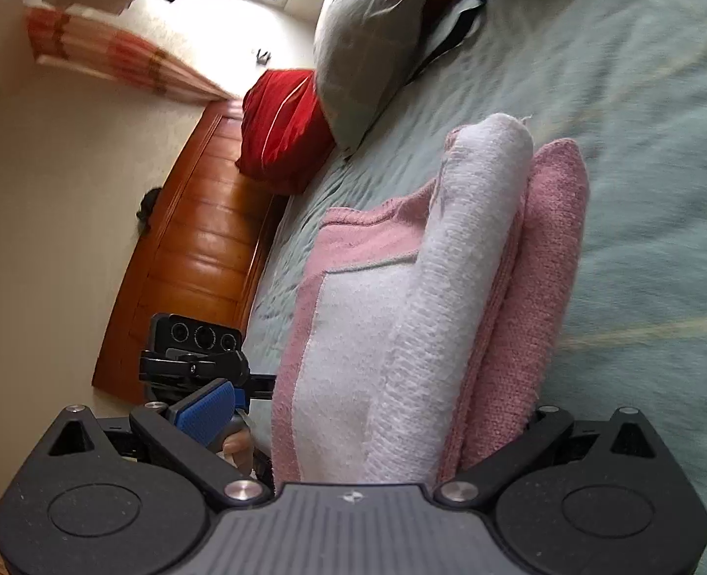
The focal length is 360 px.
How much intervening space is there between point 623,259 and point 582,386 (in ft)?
0.211

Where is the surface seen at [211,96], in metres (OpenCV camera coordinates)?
(-0.733, -0.999, 1.616)

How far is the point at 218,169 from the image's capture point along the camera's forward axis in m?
1.531

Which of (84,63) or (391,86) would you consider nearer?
(391,86)

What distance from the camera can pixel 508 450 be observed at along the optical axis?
0.227 ft

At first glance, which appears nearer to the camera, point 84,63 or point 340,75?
point 340,75

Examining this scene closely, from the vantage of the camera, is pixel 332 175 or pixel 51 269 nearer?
pixel 332 175

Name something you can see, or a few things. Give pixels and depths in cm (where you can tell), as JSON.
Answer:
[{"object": "bed", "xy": [661, 159]}, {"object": "wooden headboard", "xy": [193, 257], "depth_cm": 138.9}, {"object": "red cushion", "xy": [282, 124], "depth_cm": 115.3}, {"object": "grey pillow", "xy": [366, 45], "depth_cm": 58.9}, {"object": "pink sweater", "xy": [538, 267], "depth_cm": 9.6}, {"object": "person", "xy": [238, 446], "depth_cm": 27.6}]

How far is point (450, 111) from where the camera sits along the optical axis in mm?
391

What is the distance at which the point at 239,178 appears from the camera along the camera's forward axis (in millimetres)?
1546

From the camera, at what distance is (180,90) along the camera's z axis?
1545mm

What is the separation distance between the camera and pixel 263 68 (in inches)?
75.23

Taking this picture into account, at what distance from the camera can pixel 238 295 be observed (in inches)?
55.59

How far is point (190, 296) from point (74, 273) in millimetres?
553

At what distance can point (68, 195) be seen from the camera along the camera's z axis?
4.121 feet

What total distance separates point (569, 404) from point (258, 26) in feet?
8.936

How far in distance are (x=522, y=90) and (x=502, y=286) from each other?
0.865 feet

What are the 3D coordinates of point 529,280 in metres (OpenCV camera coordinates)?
(0.051, -0.002, 0.098)
